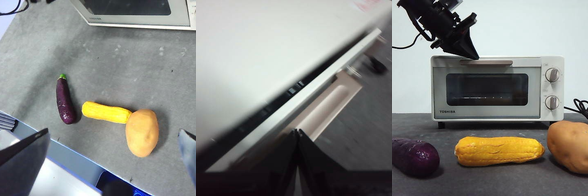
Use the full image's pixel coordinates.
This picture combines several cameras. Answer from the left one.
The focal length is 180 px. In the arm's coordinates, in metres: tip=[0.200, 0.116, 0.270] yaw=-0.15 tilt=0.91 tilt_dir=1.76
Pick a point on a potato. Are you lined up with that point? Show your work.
Potato: pixel (142, 133)
Spot straight below the gripper: (166, 169)
Gap right in the picture ≈ -0.027 m
Gap up in the picture ≈ 0.056 m
Picture right, in the arm's axes = (cos(yaw), sin(yaw)) = (cos(-0.15), sin(-0.15)) = (0.989, -0.149)
Picture up, in the arm's axes = (-sin(yaw), cos(yaw)) = (0.149, 0.989)
Move = gap right × picture right + gap up × picture up = -0.027 × (0.989, -0.149) + 0.056 × (0.149, 0.989) = (-0.018, 0.059) m
Goal = tip + move = (0.200, 0.116) + (-0.018, 0.059) = (0.182, 0.175) m
Length of the move = √((-0.018)² + 0.059²) = 0.062 m
Lined up (within 0.02 m)? 0.062 ≥ 0.02, so no
